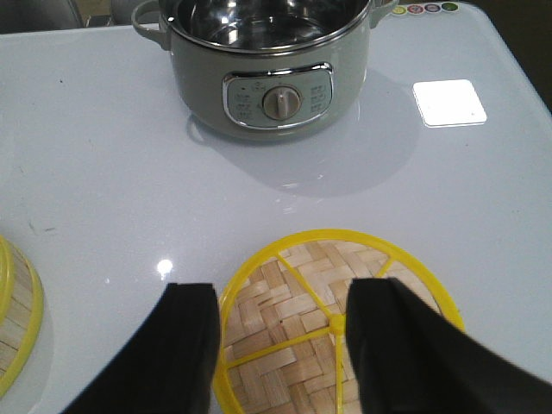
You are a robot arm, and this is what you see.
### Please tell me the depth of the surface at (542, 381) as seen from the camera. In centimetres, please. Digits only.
7

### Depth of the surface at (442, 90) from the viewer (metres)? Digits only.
0.59

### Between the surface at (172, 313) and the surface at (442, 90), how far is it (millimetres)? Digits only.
578

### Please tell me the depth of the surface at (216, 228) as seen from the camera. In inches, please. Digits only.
18

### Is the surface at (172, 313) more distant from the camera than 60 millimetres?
yes

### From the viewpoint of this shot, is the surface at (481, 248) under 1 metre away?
yes

